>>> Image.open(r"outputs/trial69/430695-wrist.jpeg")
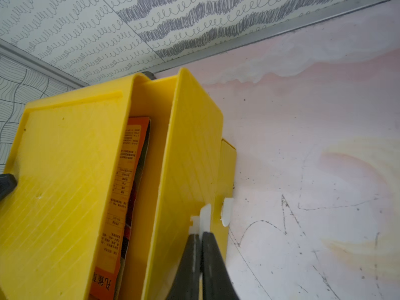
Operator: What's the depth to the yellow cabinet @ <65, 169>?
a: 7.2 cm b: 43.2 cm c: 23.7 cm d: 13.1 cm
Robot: d
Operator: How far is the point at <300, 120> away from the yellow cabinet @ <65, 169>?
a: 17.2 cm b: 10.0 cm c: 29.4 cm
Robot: c
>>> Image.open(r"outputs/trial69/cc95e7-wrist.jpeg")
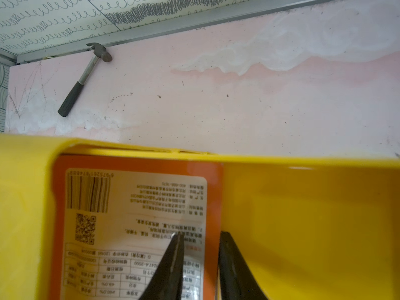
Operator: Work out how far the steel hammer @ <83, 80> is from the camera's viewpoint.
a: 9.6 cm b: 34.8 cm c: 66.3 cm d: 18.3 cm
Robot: b
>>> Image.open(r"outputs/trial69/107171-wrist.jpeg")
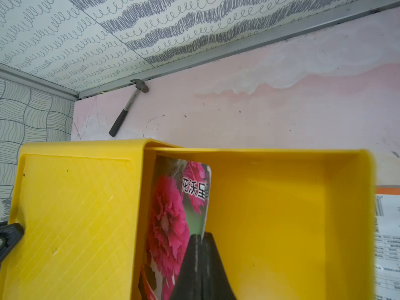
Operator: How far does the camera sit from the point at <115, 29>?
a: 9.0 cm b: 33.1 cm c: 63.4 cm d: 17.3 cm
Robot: b
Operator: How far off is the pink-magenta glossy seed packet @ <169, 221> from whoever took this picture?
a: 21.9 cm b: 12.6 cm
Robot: b
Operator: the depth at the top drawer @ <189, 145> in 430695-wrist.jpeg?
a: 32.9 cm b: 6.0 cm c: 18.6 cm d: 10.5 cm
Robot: d
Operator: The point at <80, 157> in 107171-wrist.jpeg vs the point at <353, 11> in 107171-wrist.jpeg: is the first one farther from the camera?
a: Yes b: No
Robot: b
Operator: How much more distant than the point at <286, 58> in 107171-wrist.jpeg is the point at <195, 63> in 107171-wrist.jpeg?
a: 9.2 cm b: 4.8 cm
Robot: a
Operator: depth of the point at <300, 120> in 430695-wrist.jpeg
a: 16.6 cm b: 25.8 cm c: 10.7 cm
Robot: b
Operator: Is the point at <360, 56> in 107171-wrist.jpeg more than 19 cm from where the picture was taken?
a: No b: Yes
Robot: b
